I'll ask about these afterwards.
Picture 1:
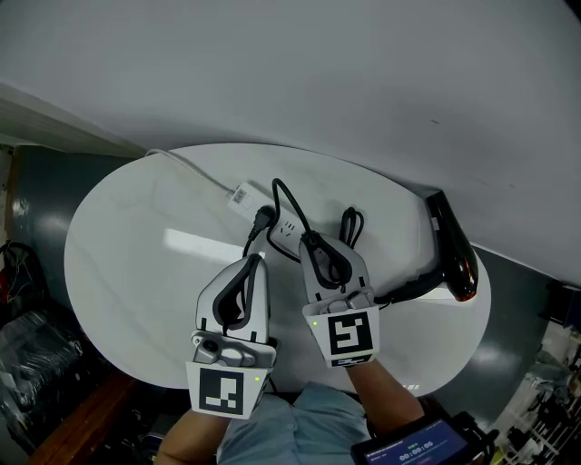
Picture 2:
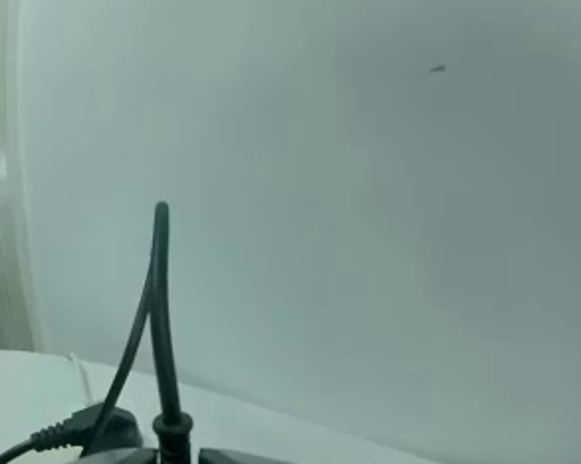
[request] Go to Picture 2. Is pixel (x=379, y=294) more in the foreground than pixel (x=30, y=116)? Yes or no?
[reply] yes
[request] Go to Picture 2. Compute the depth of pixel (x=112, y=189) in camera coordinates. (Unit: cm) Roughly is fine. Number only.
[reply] 28
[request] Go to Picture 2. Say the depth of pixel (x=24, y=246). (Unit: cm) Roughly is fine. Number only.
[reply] 41
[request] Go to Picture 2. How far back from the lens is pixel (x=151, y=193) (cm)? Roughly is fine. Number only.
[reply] 26
